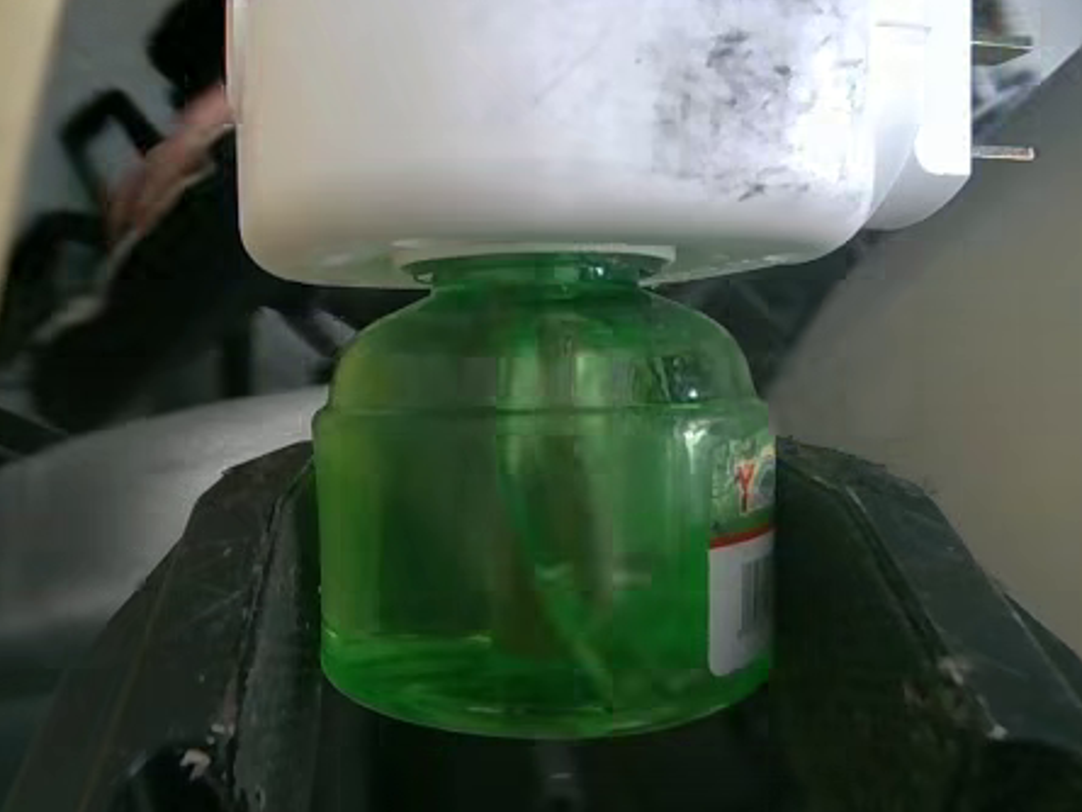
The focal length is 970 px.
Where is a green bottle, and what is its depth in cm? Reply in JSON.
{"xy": [528, 533], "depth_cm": 7.5}
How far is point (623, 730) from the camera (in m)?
0.077
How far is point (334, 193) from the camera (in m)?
0.068
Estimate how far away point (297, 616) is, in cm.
7.9
